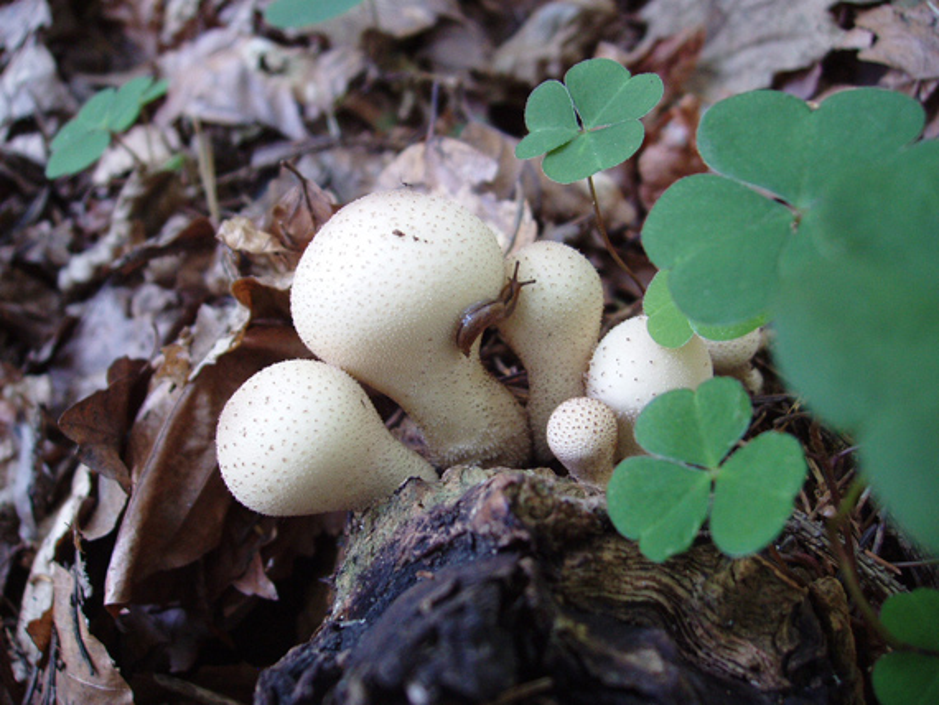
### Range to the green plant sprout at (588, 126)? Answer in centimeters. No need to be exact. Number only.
16

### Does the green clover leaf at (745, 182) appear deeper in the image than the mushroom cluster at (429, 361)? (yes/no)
No.

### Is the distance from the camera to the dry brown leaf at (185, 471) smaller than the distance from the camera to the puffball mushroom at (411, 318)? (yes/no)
No.

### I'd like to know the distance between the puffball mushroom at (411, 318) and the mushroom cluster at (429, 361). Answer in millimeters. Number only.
12

